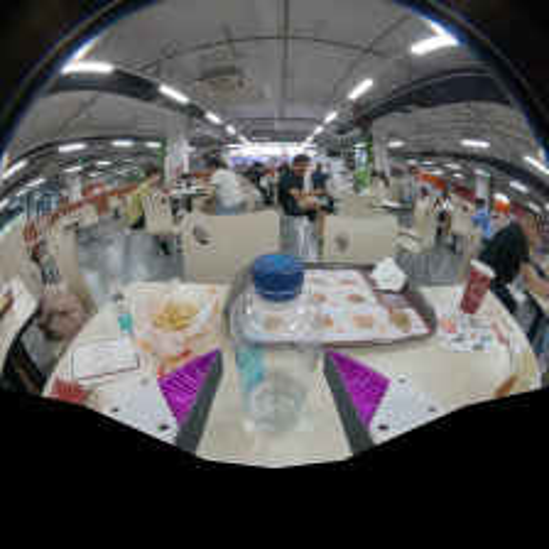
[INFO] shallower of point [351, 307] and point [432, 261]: Point [351, 307].
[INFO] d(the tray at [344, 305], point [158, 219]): 2.0 metres.
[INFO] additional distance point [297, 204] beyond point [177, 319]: 2.1 metres.
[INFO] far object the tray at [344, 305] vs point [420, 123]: Point [420, 123].
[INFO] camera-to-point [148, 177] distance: 2.1 metres.
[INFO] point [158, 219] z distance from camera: 1.8 metres.
